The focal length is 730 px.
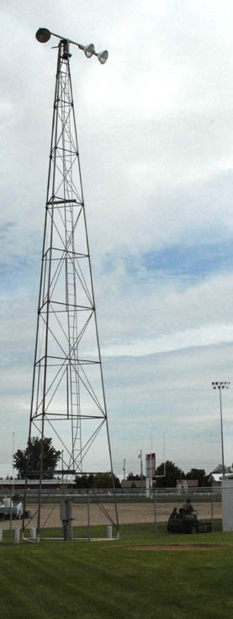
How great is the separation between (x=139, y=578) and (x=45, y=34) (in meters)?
22.1

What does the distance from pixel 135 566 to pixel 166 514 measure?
3765 cm

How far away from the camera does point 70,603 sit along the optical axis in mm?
12586

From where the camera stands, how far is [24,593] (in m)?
13.9

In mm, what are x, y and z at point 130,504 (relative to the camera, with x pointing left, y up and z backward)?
(-1418, -19351, -71919)

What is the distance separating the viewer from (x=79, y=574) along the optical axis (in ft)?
53.0

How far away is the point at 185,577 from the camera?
15232 mm

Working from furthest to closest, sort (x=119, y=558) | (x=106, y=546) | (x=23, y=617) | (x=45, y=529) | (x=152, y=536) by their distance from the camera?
(x=45, y=529), (x=152, y=536), (x=106, y=546), (x=119, y=558), (x=23, y=617)

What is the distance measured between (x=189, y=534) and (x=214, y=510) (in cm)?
2887

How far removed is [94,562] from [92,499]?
2112 inches

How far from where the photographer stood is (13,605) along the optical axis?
12.6 m

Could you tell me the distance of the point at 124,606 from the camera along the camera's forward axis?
1207 cm

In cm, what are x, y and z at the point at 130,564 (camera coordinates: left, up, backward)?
(-35, -625, -1777)

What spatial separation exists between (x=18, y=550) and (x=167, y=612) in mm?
13445

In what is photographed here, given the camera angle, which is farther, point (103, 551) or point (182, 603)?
point (103, 551)

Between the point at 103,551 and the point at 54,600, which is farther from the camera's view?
the point at 103,551

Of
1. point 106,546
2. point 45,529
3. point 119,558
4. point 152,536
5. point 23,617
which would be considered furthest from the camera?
point 45,529

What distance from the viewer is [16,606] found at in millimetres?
12539

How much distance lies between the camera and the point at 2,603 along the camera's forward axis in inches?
508

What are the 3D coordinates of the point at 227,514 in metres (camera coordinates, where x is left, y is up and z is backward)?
(-5.33, -9.85, -34.80)

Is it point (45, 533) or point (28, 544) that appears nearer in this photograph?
point (28, 544)

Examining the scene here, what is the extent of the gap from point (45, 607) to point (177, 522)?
22356 millimetres

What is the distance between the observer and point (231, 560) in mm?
18204
